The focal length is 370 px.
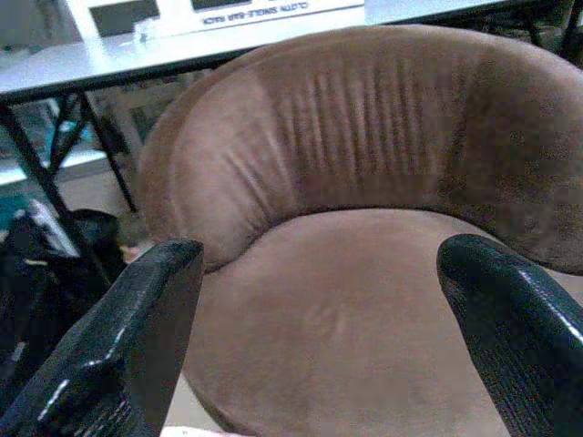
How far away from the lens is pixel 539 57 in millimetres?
666

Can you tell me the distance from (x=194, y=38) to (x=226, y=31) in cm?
9.9

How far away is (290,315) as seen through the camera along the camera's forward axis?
60.0 centimetres

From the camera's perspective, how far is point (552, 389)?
2.42 inches

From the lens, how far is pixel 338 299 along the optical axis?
0.612 m

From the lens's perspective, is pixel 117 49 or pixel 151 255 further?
pixel 117 49

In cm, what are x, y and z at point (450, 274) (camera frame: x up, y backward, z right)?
(-1.4, -9.6, 4.0)

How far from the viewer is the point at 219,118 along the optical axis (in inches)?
28.48

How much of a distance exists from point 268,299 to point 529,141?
0.519 meters

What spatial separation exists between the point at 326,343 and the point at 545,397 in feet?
1.683

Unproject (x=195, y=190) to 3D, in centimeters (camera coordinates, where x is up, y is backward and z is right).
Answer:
(5.2, -67.3, -17.9)

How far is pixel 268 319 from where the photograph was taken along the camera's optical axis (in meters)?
0.602

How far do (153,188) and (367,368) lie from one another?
454 mm

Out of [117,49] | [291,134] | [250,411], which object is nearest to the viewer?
[250,411]

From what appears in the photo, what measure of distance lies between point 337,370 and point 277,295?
16.8cm

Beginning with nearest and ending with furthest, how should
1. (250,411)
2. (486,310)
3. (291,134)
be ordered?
(486,310)
(250,411)
(291,134)

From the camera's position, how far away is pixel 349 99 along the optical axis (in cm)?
77.8

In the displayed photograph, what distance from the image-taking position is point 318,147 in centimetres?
79.8

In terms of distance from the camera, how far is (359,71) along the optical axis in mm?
772

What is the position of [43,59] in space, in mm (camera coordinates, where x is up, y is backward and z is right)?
(459, -1063, -719)

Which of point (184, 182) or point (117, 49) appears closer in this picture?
point (184, 182)

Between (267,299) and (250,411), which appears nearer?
(250,411)

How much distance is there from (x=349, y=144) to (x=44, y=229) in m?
0.998
